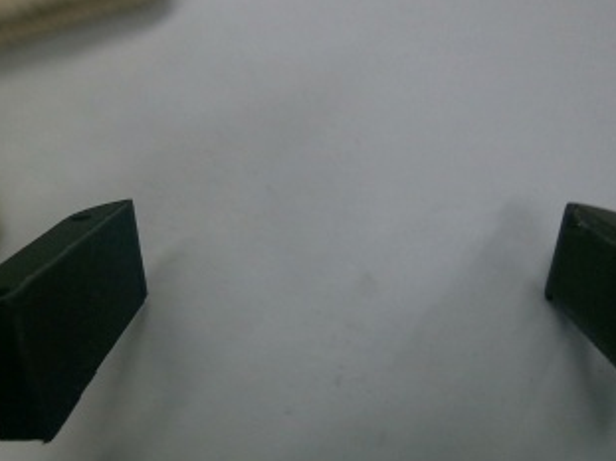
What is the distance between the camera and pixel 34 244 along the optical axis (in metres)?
0.070

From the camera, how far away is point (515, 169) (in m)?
0.112

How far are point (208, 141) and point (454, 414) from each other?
0.091 metres

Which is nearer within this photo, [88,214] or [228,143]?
[88,214]

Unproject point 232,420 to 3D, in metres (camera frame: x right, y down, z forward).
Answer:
(-0.016, 0.039, 0.089)

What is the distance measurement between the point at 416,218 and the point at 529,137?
0.137ft

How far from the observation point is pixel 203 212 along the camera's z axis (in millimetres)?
110

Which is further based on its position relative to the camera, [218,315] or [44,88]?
[44,88]

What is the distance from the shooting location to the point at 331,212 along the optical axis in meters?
0.109

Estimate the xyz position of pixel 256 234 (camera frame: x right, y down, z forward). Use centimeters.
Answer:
(-1.3, 0.1, 10.7)

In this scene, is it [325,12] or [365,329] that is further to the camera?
[325,12]

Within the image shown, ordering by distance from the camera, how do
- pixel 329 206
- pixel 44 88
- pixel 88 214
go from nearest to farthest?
pixel 88 214 → pixel 329 206 → pixel 44 88

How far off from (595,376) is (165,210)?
10.6 centimetres

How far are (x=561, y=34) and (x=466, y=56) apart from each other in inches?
1.30

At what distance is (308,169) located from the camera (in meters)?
0.114

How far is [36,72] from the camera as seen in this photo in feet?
0.434

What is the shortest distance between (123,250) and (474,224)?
0.262 ft

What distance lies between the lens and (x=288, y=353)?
95 mm

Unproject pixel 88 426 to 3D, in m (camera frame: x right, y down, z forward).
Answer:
(-0.046, 0.041, 0.090)

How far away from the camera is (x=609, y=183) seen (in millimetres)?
110

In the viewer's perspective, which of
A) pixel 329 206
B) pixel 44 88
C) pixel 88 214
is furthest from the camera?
pixel 44 88

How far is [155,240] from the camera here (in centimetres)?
10.8
